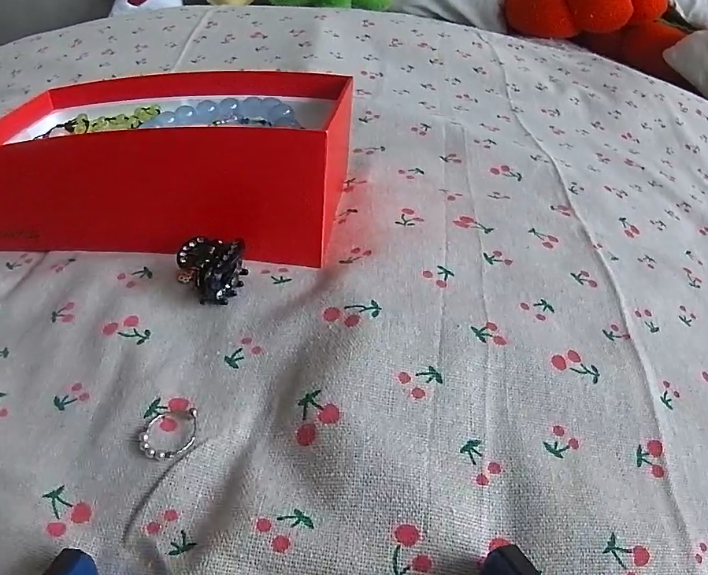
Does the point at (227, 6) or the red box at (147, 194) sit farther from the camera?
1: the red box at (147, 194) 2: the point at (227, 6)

2

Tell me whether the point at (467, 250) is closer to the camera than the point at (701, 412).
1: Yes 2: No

2

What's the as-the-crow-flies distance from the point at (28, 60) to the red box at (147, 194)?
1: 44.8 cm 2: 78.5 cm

1

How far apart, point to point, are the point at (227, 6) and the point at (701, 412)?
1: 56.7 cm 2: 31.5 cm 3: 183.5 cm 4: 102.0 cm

1

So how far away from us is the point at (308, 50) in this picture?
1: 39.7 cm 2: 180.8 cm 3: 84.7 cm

1

